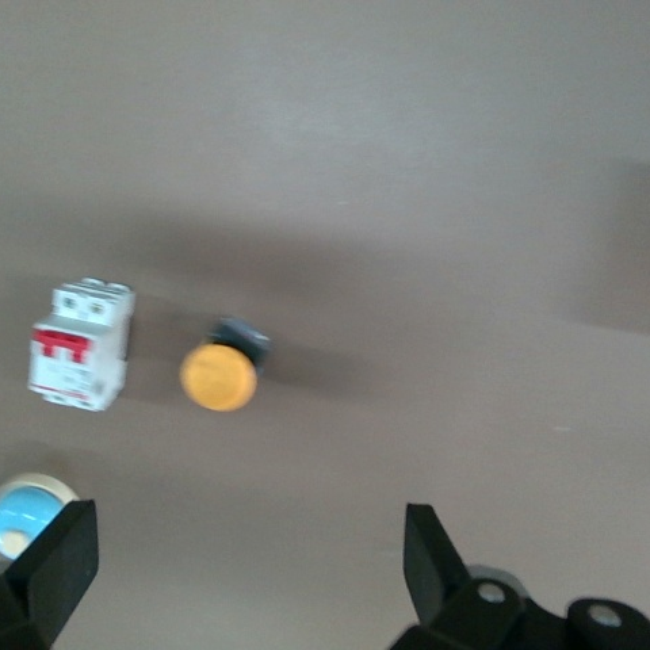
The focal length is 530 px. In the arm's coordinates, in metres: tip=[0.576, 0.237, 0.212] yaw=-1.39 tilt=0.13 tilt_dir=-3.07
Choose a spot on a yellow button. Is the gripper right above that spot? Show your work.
Yellow button: pixel (220, 378)
Spot straight below the gripper: (276, 338)
Gap right in the image ≈ -0.029 m
Gap up in the image ≈ -0.003 m
Image right, in the arm's axes = (cos(yaw), sin(yaw)) = (cos(-1.39), sin(-1.39)) = (0.180, -0.984)
Image up, in the arm's axes = (-sin(yaw), cos(yaw)) = (0.984, 0.180)
Move = gap right × image right + gap up × image up = -0.029 × (0.180, -0.984) + (-0.003) × (0.984, 0.180) = (-0.008, 0.028) m
New position = tip + move = (0.576, 0.237) + (-0.008, 0.028) = (0.568, 0.265) m
Length of the move = √((-0.008)² + 0.028²) = 0.029 m
Lined up (within 0.02 m)? 0.029 ≥ 0.02, so no
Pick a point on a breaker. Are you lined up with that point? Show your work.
Breaker: pixel (80, 341)
Spot straight below the gripper: (276, 338)
Gap right in the image ≈ -0.111 m
Gap up in the image ≈ 0.017 m
Image right, in the arm's axes = (cos(yaw), sin(yaw)) = (cos(-1.39), sin(-1.39)) = (0.180, -0.984)
Image up, in the arm's axes = (-sin(yaw), cos(yaw)) = (0.984, 0.180)
Move = gap right × image right + gap up × image up = -0.111 × (0.180, -0.984) + 0.017 × (0.984, 0.180) = (-0.003, 0.112) m
New position = tip + move = (0.576, 0.237) + (-0.003, 0.112) = (0.573, 0.349) m
Length of the move = √((-0.003)² + 0.112²) = 0.112 m
Lined up (within 0.02 m)? 0.112 ≥ 0.02, so no
